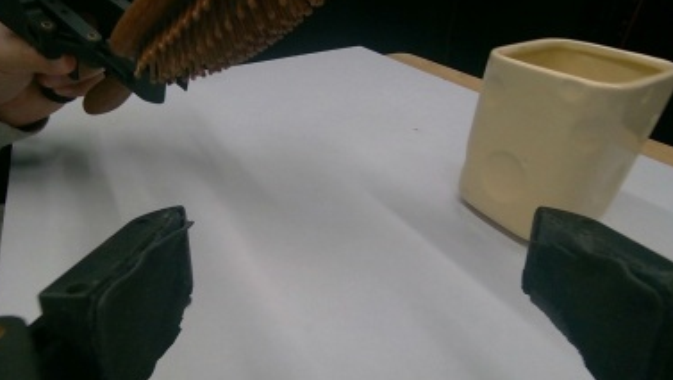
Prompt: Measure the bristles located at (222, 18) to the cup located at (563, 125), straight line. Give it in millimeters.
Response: 179

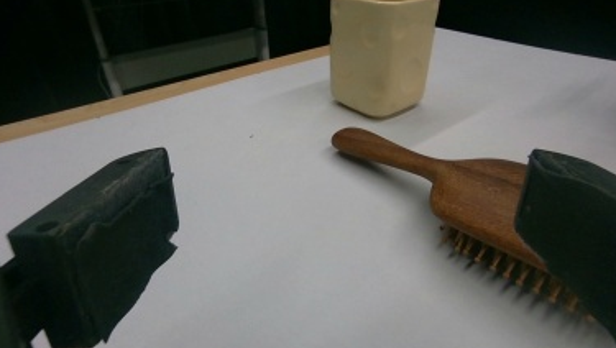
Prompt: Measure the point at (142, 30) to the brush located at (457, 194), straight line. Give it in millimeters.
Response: 1790

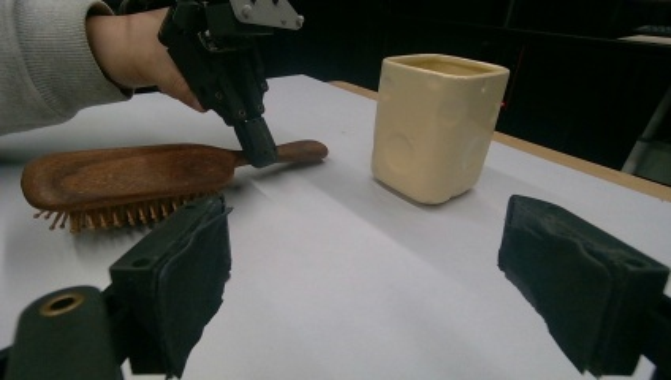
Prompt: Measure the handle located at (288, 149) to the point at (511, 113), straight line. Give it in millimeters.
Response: 1832

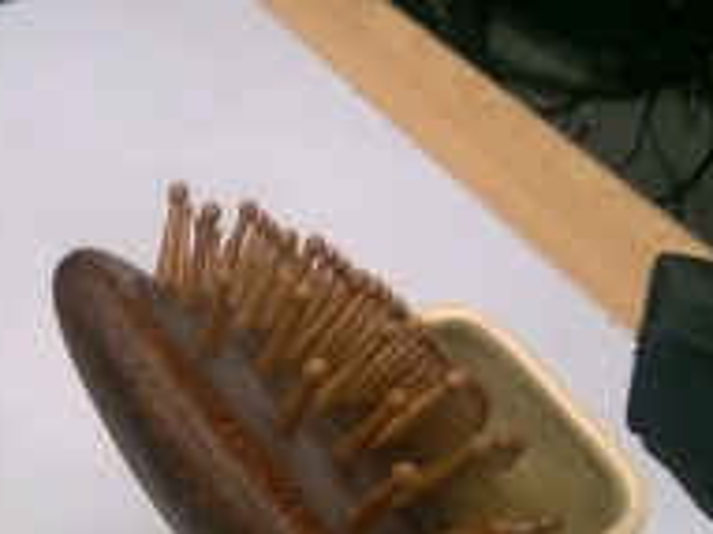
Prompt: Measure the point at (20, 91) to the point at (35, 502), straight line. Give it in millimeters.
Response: 262

